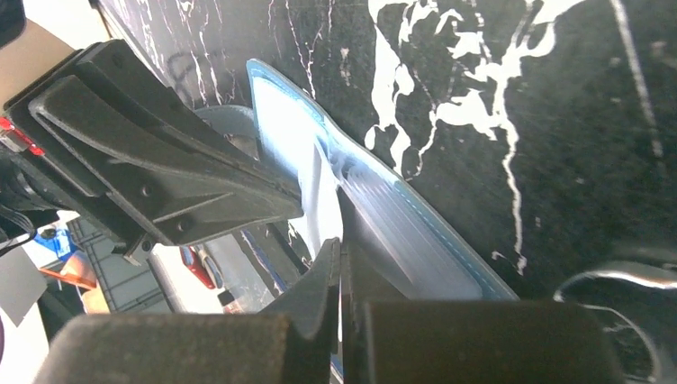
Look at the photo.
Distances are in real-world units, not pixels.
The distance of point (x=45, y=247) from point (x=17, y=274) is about 181 cm.
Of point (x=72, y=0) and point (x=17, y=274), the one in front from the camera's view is point (x=72, y=0).
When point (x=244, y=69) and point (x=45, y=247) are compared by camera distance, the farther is point (x=45, y=247).
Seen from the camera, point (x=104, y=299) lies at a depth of 233 cm.
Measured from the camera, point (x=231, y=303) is 84 cm away.
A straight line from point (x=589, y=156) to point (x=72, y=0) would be 74 cm long.
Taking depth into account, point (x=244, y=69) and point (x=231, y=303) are 72 cm apart.
